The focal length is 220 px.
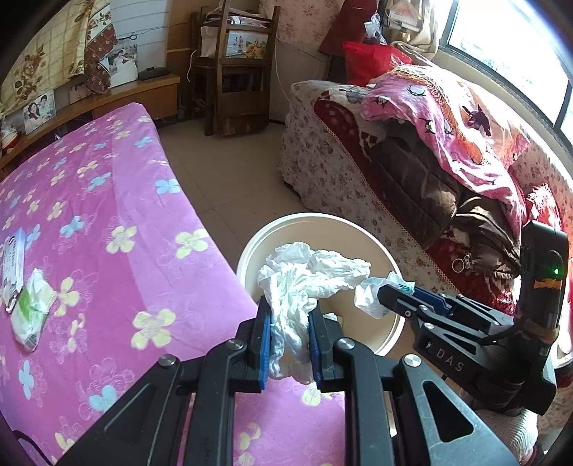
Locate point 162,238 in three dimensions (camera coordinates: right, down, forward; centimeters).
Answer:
(-12.4, -0.8, 19.6)

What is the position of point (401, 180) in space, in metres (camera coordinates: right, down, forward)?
(0.273, -0.156, 0.453)

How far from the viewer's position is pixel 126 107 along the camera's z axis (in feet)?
1.287

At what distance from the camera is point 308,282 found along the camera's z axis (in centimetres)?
11.4

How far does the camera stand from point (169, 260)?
0.604 feet

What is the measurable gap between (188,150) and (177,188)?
1025mm

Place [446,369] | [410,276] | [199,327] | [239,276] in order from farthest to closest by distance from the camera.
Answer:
[410,276], [239,276], [199,327], [446,369]

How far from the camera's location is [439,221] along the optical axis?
422 millimetres

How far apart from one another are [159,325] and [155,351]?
0.022 meters

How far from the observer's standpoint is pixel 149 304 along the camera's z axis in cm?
15.4

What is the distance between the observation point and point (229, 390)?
2.16 inches

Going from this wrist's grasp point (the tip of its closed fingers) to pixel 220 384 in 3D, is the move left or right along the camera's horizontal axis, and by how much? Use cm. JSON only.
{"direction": "left", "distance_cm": 2.0}

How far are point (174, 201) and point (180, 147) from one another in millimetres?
1107

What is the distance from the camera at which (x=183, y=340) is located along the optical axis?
14.5 cm

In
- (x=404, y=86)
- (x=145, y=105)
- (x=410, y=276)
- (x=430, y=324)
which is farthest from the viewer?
(x=145, y=105)

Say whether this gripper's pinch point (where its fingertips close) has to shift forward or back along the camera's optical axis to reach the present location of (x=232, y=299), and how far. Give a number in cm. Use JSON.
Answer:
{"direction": "forward", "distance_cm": 4.5}

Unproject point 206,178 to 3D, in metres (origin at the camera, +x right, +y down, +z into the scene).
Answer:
(-0.366, -0.314, 0.938)

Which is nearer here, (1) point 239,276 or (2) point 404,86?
(1) point 239,276

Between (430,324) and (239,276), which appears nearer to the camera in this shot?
(430,324)

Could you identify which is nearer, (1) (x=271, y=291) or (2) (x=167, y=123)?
(1) (x=271, y=291)

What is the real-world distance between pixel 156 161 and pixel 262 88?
1.215 meters

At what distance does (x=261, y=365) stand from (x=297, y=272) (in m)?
0.057

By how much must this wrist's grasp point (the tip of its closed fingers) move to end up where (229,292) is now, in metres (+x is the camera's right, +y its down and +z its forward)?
(-0.048, 0.004, 0.049)

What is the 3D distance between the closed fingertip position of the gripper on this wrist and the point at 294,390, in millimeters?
74

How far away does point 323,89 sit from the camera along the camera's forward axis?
564 millimetres

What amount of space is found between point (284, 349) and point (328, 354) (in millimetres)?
31

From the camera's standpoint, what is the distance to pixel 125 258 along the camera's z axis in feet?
0.567
